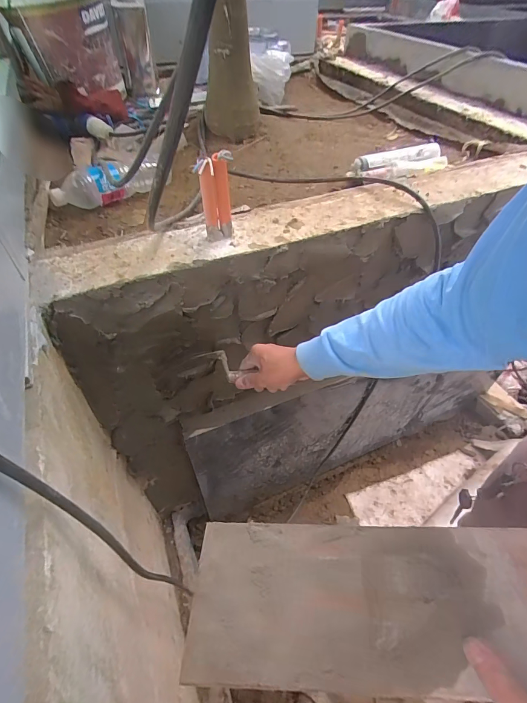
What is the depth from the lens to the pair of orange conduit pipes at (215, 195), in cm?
53.1
